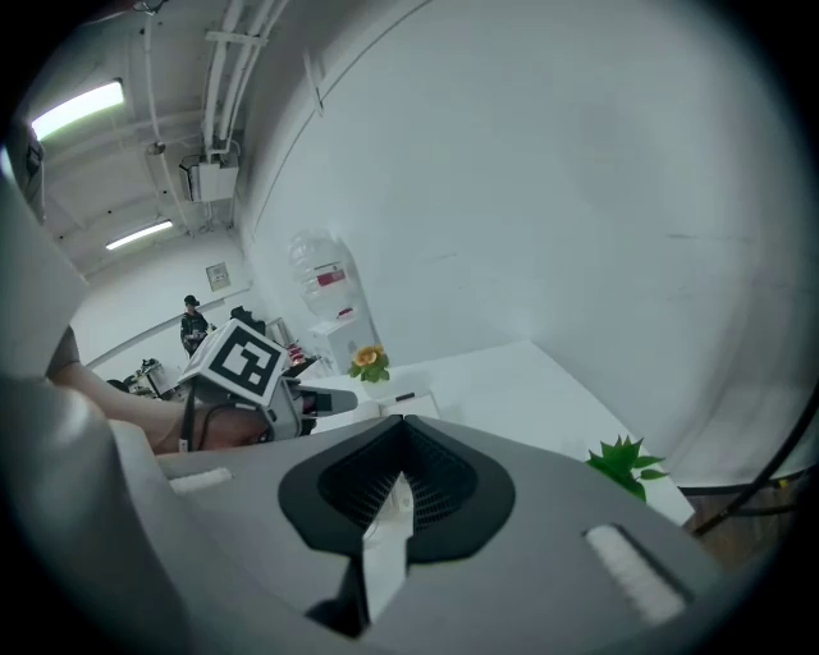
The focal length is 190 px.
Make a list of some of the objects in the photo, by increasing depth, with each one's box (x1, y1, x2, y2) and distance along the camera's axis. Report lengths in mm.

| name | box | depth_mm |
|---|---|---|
| open white book | [312, 393, 440, 434] | 343 |
| green leafy plant | [348, 344, 390, 383] | 440 |
| yellow flower | [353, 345, 379, 367] | 455 |
| clear plastic water bottle | [289, 229, 358, 320] | 915 |

